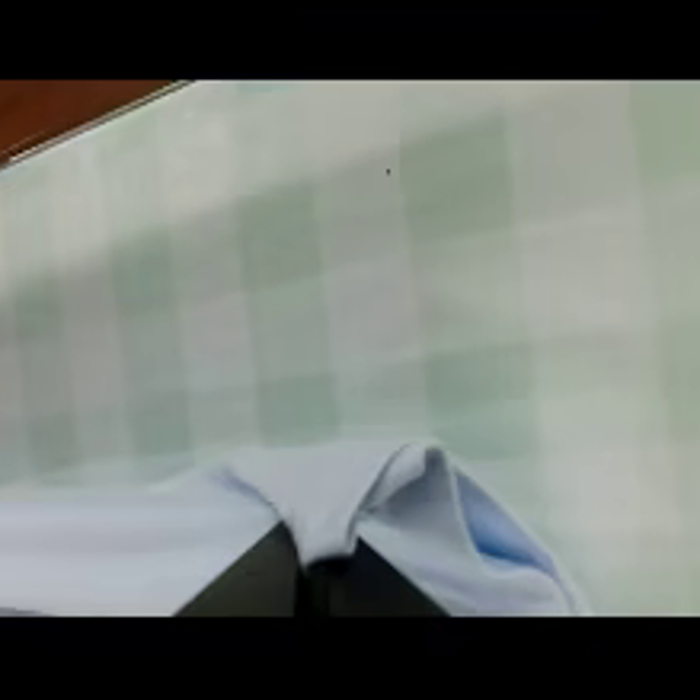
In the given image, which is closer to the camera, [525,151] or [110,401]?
[525,151]

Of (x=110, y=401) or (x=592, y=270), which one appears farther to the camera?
(x=110, y=401)

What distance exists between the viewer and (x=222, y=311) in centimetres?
33.2

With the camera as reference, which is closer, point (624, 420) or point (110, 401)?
point (624, 420)

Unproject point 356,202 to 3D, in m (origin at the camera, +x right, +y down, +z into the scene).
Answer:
(0.002, -0.059, 0.297)

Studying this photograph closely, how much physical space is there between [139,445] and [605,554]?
0.221 meters

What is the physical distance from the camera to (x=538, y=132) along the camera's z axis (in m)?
0.263

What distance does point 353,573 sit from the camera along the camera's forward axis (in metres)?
0.149

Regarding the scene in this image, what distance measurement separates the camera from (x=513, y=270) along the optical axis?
26.7 centimetres

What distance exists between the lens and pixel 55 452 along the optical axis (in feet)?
1.271

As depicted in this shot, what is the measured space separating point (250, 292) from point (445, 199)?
96mm

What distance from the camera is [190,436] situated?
342 millimetres

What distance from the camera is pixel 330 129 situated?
30.2 cm

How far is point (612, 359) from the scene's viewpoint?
0.251m

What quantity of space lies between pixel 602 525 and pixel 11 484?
1.056ft

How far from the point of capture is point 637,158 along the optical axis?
0.812 ft

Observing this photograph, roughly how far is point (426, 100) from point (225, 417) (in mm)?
158

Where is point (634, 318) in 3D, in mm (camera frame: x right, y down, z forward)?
(93, -10, 248)

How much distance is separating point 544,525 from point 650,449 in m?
0.044

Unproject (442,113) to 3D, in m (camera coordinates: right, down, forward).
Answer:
(0.034, -0.087, 0.279)
